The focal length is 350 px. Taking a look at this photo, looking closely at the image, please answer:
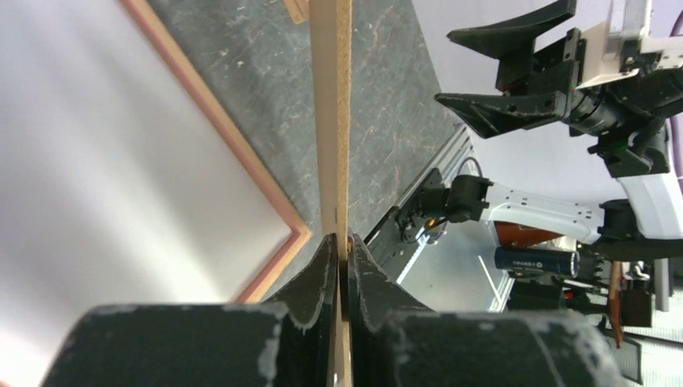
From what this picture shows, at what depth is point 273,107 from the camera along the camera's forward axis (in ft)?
1.655

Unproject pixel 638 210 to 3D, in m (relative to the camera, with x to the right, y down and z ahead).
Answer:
(0.423, 0.023, 0.502)

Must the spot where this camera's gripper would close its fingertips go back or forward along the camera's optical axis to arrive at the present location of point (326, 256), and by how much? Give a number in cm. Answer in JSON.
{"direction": "back", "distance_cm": 4.0}

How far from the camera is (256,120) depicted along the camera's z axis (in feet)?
1.589

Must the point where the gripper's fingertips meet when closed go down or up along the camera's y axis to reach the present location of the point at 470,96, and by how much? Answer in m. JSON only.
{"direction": "up", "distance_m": 0.121}

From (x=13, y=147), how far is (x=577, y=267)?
3.651ft

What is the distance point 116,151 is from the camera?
0.359m

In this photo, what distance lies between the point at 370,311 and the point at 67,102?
39.6 centimetres

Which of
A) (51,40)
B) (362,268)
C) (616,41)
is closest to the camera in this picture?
(362,268)

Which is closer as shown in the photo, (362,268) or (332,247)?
(362,268)

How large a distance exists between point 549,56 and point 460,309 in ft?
2.233

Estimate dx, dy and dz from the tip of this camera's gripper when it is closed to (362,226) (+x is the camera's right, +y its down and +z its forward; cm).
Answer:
(3.0, 3.9, 48.8)

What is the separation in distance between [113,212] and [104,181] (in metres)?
0.032

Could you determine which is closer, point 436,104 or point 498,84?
point 498,84

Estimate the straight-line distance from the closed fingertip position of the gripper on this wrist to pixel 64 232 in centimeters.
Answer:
32.0

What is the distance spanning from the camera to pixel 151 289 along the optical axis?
37.8cm

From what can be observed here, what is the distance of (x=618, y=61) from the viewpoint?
0.302 meters

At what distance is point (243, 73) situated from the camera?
1.546 ft

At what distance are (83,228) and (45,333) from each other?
97 millimetres

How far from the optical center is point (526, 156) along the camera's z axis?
0.902 metres

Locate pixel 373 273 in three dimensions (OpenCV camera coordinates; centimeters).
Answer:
(0.7, 2.2, 9.6)

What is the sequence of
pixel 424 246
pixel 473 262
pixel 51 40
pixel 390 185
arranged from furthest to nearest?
pixel 473 262 → pixel 424 246 → pixel 390 185 → pixel 51 40

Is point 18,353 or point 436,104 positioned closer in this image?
point 18,353

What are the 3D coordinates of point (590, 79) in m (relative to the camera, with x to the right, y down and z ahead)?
(0.227, -0.108, 0.322)

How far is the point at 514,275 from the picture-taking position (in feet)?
3.777

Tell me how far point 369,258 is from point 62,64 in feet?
1.256

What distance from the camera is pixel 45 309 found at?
315mm
